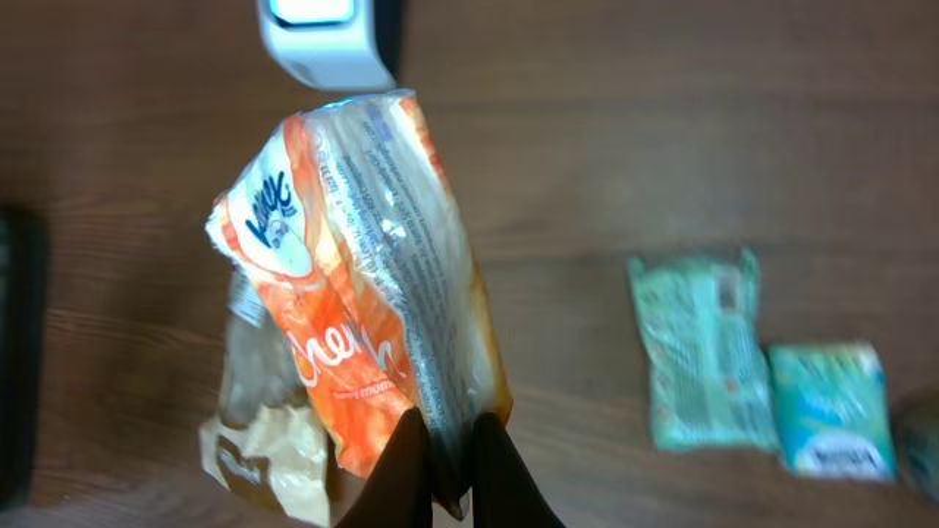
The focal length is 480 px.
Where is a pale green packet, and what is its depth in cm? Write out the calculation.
Location: (696, 294)
Edge pixels: (692, 257), (712, 445)
Size in the image = √((712 - 692)² + (445 - 257)²) = 189 px
Real size ≈ 11.8 cm
Depth = focal length · real size / size in the image = 480 · 11.8 / 189 = 30.0 cm
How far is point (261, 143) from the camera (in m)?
0.431
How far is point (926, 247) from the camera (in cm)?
28.3
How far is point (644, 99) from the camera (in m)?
0.333
